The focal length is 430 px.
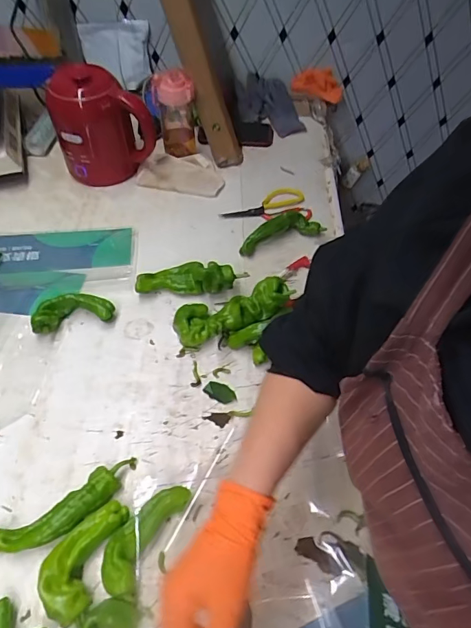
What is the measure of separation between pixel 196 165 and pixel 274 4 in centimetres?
37.6

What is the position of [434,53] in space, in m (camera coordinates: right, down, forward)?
(0.466, -0.608, 1.007)

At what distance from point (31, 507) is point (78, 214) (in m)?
0.55

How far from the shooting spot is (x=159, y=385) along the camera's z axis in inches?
24.79

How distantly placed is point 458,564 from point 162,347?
504 millimetres

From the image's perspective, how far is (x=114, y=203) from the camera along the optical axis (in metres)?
0.86

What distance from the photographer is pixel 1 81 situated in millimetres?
897

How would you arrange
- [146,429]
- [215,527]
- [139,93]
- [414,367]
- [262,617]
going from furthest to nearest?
1. [139,93]
2. [146,429]
3. [262,617]
4. [215,527]
5. [414,367]

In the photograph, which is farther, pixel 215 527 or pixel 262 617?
pixel 262 617

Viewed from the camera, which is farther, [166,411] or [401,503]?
[166,411]

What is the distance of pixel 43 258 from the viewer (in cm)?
77.5

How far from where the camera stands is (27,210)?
2.804 feet

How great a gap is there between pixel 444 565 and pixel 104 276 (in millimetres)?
644

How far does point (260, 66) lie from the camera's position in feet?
3.31

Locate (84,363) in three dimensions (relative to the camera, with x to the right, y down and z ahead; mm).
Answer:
(-229, 75, 650)

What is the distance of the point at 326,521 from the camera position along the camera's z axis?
0.53 meters

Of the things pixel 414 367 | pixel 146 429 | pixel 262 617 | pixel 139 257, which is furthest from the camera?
pixel 139 257

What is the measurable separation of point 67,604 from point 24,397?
0.29 meters

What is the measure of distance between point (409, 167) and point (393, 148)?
8.4 centimetres

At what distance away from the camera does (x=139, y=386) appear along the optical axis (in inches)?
24.76

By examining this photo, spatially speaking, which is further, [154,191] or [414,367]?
[154,191]

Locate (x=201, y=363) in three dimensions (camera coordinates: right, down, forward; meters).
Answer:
(-0.051, 0.076, 0.648)

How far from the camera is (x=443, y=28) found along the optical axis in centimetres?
96.5
